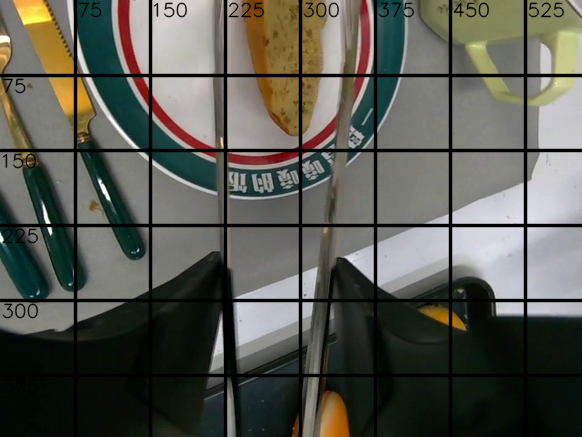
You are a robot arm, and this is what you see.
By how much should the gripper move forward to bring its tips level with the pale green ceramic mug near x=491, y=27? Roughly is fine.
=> 6 inches.
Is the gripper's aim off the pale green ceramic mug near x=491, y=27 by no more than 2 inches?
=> No.
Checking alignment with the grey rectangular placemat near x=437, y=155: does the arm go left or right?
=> Right.
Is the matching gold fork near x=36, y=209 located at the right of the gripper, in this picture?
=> No.
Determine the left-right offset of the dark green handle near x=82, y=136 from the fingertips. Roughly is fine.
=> Left: 5 inches.
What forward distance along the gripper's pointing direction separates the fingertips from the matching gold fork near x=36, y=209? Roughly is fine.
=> 2 inches.
